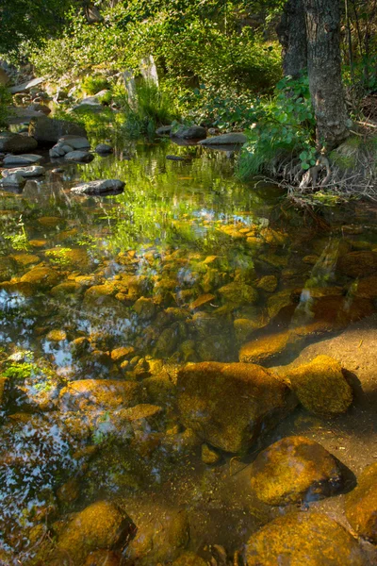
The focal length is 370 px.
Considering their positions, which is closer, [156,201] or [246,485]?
[246,485]

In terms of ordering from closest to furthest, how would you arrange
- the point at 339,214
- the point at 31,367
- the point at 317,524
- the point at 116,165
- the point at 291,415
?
the point at 317,524 → the point at 291,415 → the point at 31,367 → the point at 339,214 → the point at 116,165

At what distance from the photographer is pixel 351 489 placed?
1.33m

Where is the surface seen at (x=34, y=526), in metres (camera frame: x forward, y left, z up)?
(1.31, 0.55, -0.86)

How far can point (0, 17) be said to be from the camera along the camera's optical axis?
1106 centimetres

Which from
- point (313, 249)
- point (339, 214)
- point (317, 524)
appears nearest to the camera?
point (317, 524)

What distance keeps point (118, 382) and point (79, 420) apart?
0.92 ft

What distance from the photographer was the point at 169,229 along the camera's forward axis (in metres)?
3.99

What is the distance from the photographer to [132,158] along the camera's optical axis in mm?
7977

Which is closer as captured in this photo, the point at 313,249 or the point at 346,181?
the point at 313,249

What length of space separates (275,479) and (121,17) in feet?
19.0

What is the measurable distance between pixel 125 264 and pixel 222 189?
2.76 meters

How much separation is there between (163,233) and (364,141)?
2659mm

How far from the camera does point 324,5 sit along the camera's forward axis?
3.72m

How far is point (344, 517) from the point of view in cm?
124

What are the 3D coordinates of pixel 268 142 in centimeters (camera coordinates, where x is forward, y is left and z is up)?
(496, -107, 188)

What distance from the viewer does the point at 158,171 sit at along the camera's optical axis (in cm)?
664

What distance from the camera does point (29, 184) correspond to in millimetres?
6273

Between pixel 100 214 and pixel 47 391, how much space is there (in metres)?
3.05

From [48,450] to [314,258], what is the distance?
98.0 inches

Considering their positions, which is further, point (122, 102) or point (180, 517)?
point (122, 102)

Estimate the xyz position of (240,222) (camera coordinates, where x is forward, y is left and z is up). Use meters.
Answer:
(4.14, -0.59, 0.68)

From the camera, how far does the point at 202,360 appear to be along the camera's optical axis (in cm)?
211
